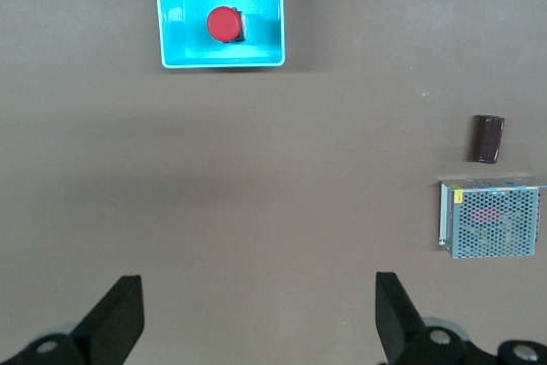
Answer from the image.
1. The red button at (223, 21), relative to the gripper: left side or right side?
left
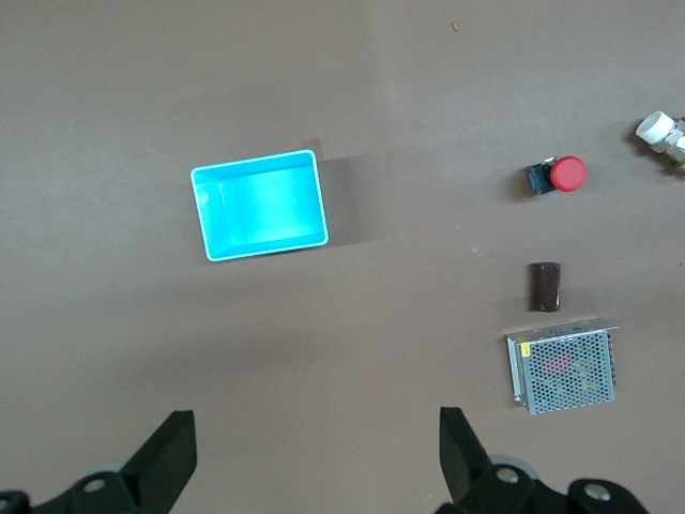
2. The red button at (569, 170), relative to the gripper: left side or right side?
right
